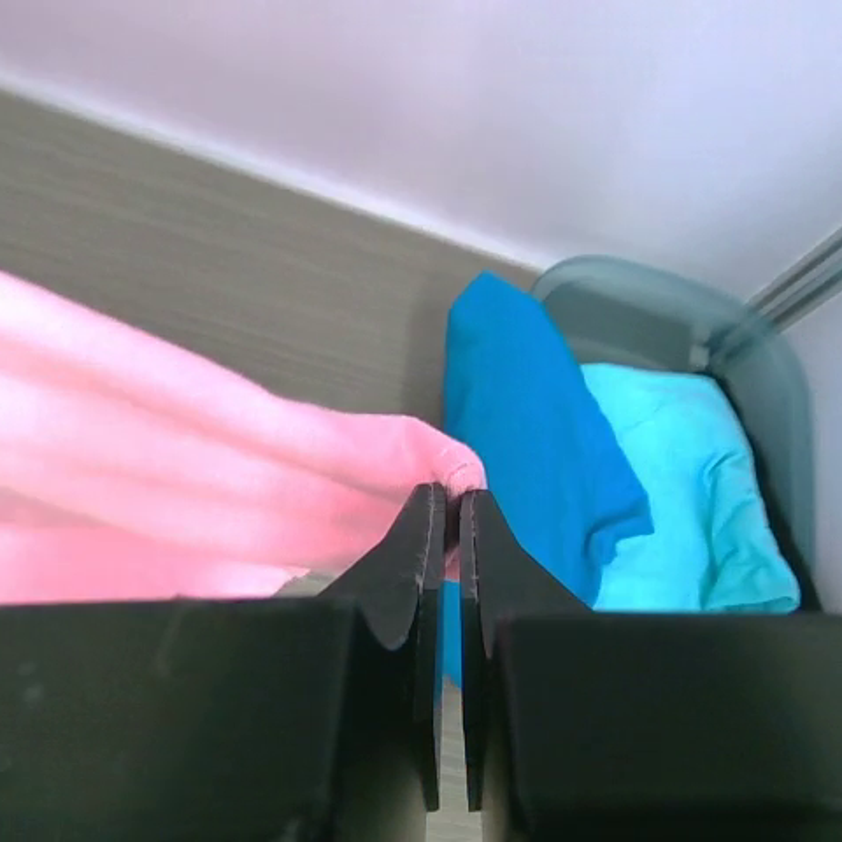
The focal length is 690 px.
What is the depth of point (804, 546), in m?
0.508
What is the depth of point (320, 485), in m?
0.149
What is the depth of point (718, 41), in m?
0.418
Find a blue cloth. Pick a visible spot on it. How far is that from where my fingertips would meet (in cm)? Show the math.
Where the fingertips would meet: pixel (454, 503), depth ≈ 14.9 cm
Blue cloth: pixel (567, 492), depth ≈ 44.0 cm
Ahead = object depth - fingertip depth = 44.0 - 14.9 = 29.1 cm
Right of the fingertips ≈ 6.7 cm
Down from the fingertips ≈ 2.8 cm
Total distance = sqrt(ahead^2 + right^2 + down^2) = sqrt(29.1^2 + 6.7^2 + 2.8^2) = 30.0 cm
